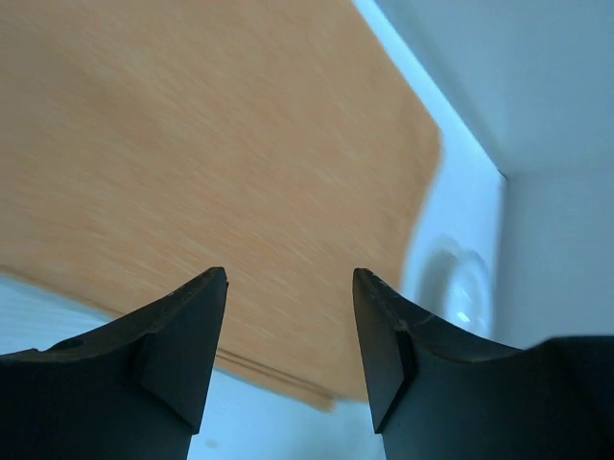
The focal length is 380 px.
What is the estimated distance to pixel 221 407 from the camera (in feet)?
0.93

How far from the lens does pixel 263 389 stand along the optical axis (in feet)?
1.02

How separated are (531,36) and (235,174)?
448mm

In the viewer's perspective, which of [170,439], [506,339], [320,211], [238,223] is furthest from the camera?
[506,339]

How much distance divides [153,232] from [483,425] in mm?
231

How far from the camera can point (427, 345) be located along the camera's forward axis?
0.07m

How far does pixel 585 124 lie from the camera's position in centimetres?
61.8

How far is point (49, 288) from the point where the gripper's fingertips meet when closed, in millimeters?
147

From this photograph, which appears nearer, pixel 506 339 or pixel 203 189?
pixel 203 189

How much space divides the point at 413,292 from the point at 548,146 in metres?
0.45

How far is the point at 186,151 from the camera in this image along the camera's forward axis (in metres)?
0.26

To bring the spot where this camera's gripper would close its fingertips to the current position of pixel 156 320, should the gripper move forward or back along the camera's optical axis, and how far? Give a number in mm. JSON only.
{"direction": "back", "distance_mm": 58}

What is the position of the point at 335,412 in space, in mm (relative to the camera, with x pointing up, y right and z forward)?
(-177, 26, 372)

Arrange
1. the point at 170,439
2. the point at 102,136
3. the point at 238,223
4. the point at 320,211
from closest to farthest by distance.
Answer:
the point at 170,439 < the point at 102,136 < the point at 238,223 < the point at 320,211

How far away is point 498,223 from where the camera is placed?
76.1cm

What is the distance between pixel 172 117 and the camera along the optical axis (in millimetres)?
252

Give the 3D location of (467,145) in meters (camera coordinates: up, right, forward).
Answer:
(0.157, 0.275, 0.649)

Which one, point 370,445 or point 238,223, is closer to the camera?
point 238,223

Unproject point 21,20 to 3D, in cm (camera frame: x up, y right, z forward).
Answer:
(11.0, -14.7, 19.0)

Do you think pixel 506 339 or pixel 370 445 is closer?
pixel 370 445

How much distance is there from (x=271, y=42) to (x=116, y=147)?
0.523 feet

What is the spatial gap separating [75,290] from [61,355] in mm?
174

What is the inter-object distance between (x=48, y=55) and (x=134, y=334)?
0.20m

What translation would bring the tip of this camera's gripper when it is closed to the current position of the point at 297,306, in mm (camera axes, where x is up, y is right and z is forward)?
(-47, -5, 183)

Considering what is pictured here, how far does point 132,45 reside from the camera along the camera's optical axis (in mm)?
231

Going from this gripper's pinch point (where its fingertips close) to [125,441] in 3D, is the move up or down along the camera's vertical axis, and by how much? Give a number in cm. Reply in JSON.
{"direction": "down", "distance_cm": 2.3}

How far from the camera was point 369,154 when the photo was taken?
16.10 inches
